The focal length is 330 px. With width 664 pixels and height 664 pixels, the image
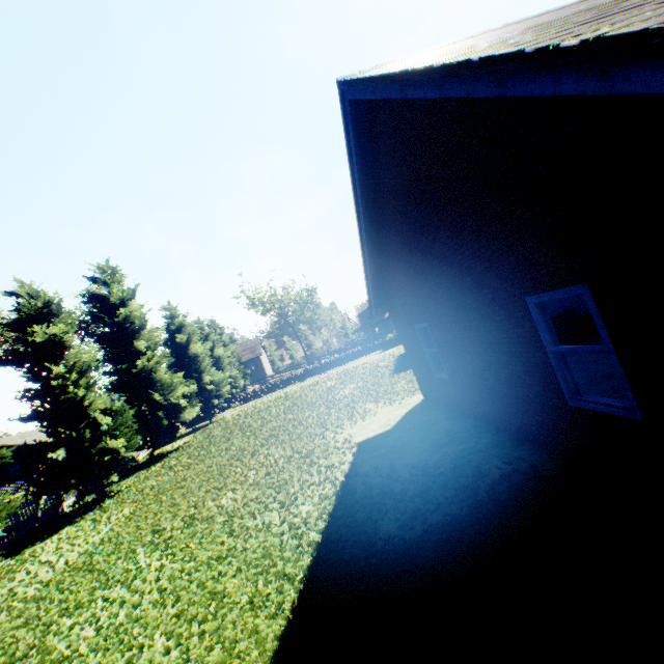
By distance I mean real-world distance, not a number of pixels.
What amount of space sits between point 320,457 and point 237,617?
16.5 ft

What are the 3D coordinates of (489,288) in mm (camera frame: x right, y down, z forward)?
(2556, -700, 5398)

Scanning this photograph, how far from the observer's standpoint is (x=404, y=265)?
862 centimetres

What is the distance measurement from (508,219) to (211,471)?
12.2 m

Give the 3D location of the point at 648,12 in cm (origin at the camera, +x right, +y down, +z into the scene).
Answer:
(239, -241, 250)

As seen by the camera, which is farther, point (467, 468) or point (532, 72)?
point (467, 468)

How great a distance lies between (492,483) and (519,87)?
16.0 feet

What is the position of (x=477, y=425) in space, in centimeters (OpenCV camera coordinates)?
(333, 214, 757)

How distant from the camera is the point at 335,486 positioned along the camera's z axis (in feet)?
22.9

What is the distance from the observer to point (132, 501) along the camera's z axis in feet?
41.3

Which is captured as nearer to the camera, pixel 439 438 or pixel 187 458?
pixel 439 438

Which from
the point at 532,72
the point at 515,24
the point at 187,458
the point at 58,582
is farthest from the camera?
the point at 187,458

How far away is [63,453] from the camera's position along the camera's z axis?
13625 millimetres

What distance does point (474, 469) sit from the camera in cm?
561

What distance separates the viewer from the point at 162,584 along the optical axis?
225 inches

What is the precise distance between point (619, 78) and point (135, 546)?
1101 cm

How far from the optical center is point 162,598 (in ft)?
17.8

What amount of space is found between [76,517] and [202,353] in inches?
834

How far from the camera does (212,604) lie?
4.76 m

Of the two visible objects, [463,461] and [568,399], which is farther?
[463,461]

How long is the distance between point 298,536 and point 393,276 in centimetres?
700

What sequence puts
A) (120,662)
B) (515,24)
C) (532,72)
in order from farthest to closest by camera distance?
(515,24)
(120,662)
(532,72)

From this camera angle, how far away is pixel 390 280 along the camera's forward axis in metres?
10.2
